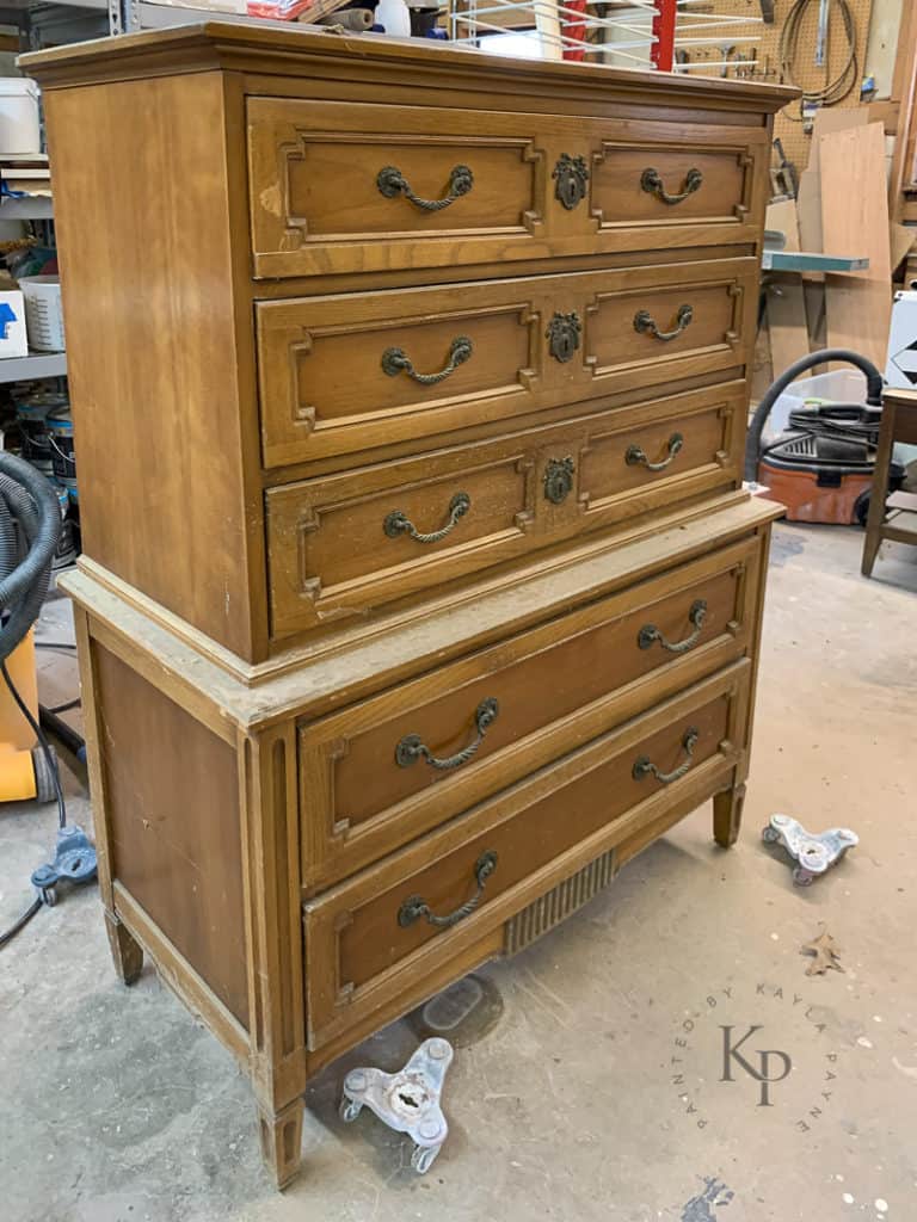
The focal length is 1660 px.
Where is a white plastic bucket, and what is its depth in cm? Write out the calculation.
Position in the image: (43, 313)
Edges: (38, 276), (49, 351)
Apparent size = sqrt((49 - 38)^2 + (351 - 276)^2) = 76 px
True size ≈ 19.9 cm
Depth = focal length * true size / apparent size = 1660 * 19.9 / 76 = 434.7 cm
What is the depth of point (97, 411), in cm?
300.1
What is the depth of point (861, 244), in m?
6.238
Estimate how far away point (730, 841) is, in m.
3.660
